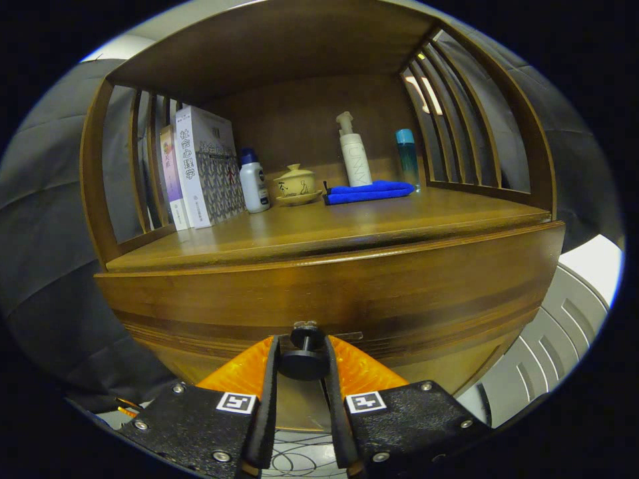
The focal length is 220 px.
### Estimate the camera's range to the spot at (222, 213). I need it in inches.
13.6in.

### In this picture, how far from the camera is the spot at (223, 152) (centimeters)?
36.9cm.

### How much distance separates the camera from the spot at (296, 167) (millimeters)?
380mm.

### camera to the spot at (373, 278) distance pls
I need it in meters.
0.144m.

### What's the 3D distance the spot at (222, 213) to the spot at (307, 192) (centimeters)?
15.1cm.

